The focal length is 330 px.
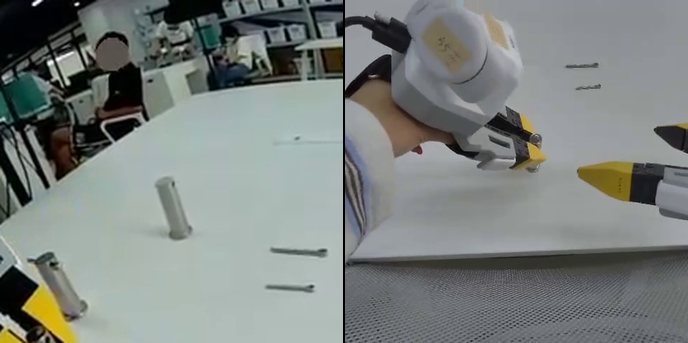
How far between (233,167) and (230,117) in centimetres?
30.9

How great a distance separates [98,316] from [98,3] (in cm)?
667.7

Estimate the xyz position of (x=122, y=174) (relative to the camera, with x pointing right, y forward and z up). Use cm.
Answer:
(-9.0, 60.8, -0.4)

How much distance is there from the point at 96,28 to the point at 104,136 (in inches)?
177.97

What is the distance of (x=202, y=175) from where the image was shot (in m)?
0.49

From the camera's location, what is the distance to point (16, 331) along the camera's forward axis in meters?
0.27

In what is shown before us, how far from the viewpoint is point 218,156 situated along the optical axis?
552 millimetres

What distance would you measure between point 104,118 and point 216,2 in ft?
8.37

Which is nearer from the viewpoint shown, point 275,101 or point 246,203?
point 246,203

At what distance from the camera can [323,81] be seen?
0.95 m

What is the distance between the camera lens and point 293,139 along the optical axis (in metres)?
0.54

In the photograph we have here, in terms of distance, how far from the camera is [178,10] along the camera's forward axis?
154.22 inches

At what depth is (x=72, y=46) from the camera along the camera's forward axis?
581.5 cm

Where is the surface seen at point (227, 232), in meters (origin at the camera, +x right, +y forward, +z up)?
(0.058, 0.336, -0.060)

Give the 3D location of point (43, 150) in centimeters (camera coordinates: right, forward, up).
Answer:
(-91.6, 230.3, 18.2)

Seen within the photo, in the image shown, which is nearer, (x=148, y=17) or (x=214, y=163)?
(x=214, y=163)

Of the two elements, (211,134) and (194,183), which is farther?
(211,134)

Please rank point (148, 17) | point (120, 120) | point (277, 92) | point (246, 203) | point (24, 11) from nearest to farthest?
point (246, 203) → point (277, 92) → point (24, 11) → point (120, 120) → point (148, 17)

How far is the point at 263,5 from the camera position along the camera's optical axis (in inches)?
200.95

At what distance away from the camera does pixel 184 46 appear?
464.5cm

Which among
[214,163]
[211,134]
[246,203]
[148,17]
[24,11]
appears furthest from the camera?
[148,17]

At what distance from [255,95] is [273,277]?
30.66 inches

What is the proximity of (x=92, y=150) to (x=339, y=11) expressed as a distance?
461.3cm
